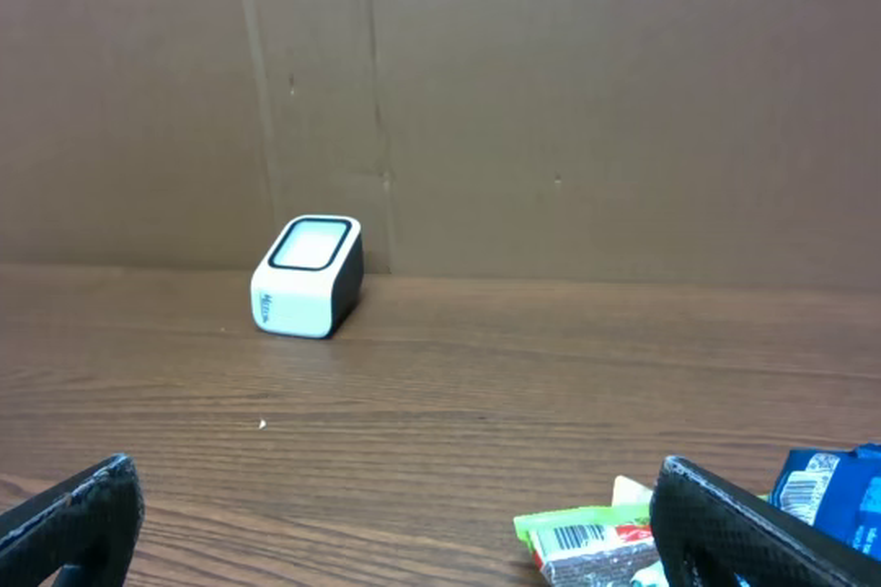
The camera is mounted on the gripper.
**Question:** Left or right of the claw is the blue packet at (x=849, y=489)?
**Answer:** Pretty sure it's right.

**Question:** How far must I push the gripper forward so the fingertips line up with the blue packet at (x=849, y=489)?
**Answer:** 7.7 centimeters forward.

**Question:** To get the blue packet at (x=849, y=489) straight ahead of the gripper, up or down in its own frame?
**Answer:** It's down.

